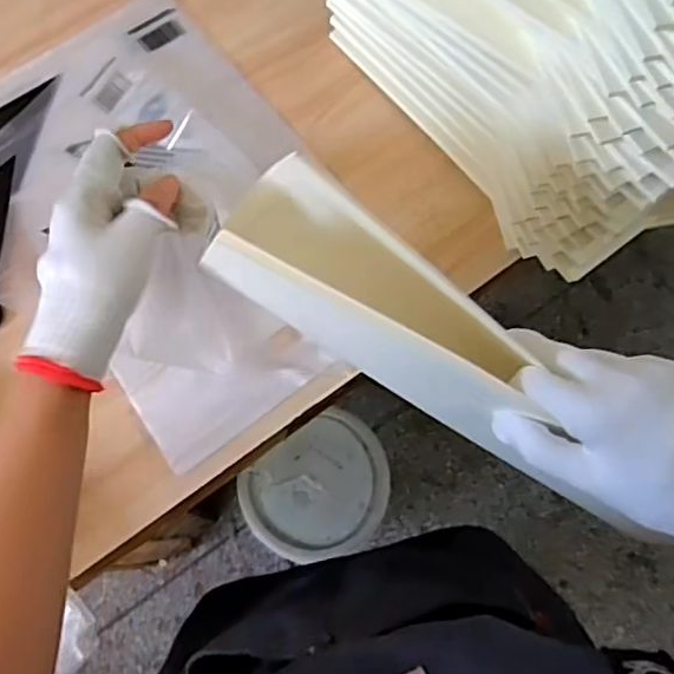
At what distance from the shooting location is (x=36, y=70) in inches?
27.41

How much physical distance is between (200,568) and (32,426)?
3.430 ft

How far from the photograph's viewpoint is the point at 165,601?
1307 millimetres

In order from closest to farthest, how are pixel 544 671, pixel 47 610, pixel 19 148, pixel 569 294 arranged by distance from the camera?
pixel 544 671
pixel 47 610
pixel 19 148
pixel 569 294

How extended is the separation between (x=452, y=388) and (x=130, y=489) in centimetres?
29.7

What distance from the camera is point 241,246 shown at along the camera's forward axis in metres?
0.35

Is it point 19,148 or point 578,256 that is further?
point 19,148

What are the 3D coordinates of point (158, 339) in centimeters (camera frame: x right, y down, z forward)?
(-13.1, 0.0, 49.4)

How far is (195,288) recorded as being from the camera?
1.475 ft

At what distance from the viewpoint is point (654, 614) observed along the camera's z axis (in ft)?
4.34

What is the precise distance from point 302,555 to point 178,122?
0.73 metres

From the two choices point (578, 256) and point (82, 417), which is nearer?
point (82, 417)

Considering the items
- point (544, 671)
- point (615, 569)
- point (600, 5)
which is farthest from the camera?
point (615, 569)

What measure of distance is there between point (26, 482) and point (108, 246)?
5.00 inches

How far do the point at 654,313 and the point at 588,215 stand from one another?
3.145ft

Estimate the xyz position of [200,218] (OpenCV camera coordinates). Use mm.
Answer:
(-85, -74, 411)

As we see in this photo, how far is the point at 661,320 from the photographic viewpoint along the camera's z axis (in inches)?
55.09

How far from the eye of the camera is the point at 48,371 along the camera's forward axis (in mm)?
347

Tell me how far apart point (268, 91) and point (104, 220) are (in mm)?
391

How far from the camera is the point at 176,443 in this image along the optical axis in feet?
1.96

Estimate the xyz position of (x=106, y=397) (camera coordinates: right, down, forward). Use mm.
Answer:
(-202, 50, 595)

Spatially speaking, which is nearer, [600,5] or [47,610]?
[47,610]

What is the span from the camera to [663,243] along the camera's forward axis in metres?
1.38
